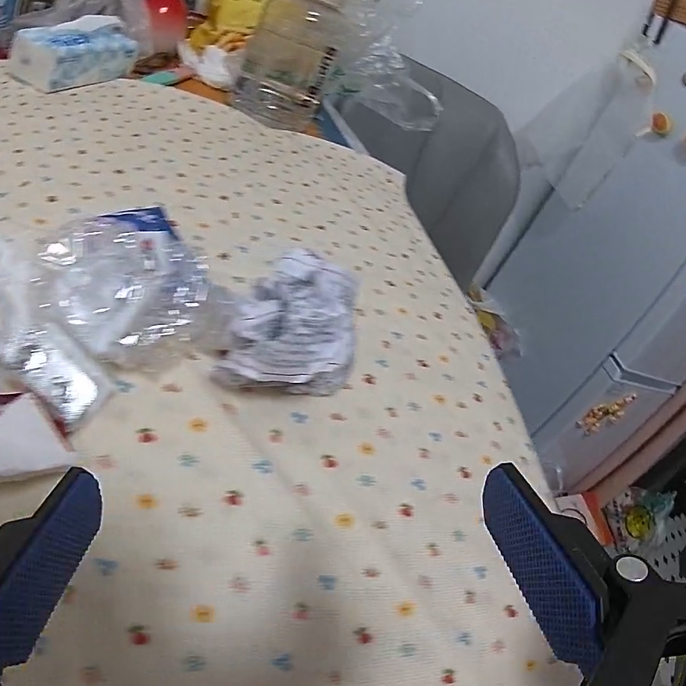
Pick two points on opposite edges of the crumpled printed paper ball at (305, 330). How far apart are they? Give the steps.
Physical span ≈ 6.2 cm
Edge pixels: (235, 306), (355, 348)
Span in pixels = sqrt((355 - 235)^2 + (348 - 306)^2) = 127 px
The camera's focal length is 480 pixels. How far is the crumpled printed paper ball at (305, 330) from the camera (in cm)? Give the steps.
Distance from the camera = focal length * physical span / span in pixels = 480 * 6.2 / 127 = 23.4 cm
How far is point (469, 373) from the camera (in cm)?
34.2
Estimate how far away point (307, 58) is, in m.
0.527
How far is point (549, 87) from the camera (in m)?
1.006
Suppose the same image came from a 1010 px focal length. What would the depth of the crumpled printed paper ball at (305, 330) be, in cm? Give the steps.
Distance from the camera = focal length * physical span / span in pixels = 1010 * 6.2 / 127 = 49.3 cm
